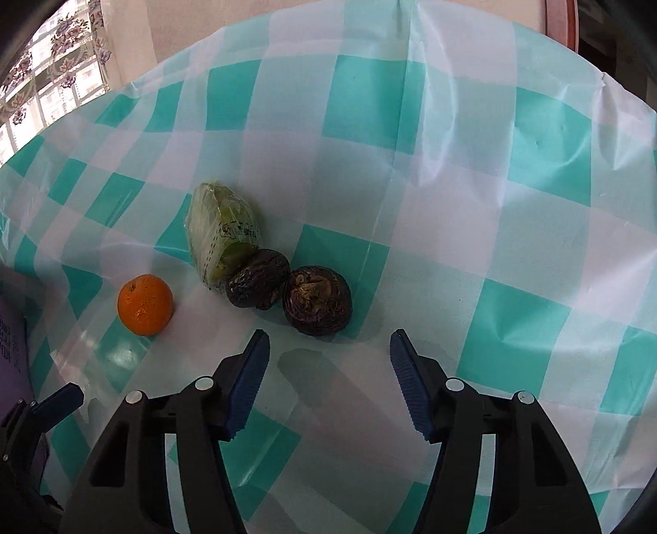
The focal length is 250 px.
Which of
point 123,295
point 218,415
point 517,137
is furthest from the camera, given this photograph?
point 123,295

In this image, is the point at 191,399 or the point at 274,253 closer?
the point at 191,399

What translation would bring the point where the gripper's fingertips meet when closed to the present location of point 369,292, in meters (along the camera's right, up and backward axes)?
(0.021, 0.026, -0.010)

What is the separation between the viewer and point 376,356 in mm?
122

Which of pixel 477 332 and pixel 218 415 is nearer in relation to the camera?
pixel 218 415

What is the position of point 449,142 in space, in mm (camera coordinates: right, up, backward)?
(64, 70, -113)

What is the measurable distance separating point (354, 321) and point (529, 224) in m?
0.111

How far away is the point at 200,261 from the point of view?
0.466ft

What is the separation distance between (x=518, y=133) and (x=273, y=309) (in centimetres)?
17.2

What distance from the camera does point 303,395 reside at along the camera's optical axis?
4.42 inches

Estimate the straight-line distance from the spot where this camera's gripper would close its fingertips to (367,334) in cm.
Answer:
1.9

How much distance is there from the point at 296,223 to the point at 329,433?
12.3cm

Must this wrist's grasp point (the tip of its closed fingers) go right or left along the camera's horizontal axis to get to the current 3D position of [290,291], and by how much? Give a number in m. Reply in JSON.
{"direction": "left", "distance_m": 0.022}

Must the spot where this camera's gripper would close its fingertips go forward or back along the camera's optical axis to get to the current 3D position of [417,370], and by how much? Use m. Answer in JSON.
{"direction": "back", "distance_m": 0.044}

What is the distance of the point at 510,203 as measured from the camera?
10.7 centimetres

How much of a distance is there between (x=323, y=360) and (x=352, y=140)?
122 mm

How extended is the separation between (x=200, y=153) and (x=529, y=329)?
0.261 meters

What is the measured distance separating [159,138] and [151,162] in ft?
0.099

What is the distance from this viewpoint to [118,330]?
13.9cm

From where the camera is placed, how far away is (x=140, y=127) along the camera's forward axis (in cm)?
19.1

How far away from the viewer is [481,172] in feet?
0.366

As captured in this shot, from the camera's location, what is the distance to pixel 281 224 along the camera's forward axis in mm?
161

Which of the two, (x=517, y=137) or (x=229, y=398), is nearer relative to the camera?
(x=229, y=398)

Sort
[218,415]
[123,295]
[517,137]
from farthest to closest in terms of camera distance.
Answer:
1. [123,295]
2. [517,137]
3. [218,415]

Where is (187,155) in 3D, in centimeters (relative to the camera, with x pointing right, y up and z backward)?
(-12.4, 10.2, -17.8)

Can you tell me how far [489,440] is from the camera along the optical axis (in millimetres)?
85

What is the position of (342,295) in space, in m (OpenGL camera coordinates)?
(0.006, -0.012, -0.126)
